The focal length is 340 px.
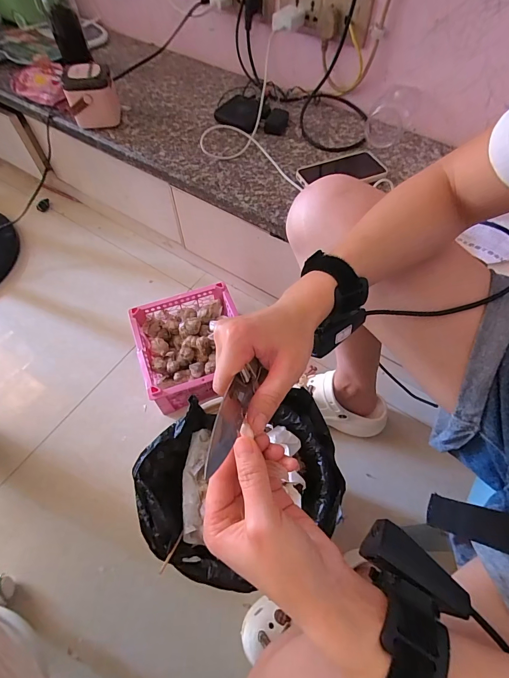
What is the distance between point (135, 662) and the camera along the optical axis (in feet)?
1.751

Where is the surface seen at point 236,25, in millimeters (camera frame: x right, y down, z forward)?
(-44, -748, 809)

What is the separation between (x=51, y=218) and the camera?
3.471 ft

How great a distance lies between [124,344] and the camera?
816 millimetres

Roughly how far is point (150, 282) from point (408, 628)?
2.877 ft

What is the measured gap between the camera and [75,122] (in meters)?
0.745

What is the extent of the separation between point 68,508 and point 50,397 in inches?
9.81

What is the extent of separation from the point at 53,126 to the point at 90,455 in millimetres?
752

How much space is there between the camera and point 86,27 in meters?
1.011

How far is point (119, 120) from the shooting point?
753mm

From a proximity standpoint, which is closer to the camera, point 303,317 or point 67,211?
point 303,317

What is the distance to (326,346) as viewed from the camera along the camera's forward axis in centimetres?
34.0

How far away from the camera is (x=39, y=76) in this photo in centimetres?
78.3

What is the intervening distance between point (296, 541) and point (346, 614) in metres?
0.049

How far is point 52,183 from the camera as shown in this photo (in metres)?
1.052

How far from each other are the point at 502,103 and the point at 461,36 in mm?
140

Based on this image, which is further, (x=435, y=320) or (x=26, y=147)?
(x=26, y=147)

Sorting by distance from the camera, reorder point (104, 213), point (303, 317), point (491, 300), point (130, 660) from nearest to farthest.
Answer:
point (303, 317) → point (491, 300) → point (130, 660) → point (104, 213)

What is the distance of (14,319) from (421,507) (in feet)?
3.319

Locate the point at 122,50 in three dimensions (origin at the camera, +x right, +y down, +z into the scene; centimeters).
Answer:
(-37.1, -81.0, 95.4)

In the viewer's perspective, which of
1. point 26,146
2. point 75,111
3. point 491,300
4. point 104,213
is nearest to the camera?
point 491,300

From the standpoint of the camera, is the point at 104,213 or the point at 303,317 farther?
the point at 104,213

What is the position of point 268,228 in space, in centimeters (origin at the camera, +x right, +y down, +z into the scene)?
(2.5, -19.9, 61.2)
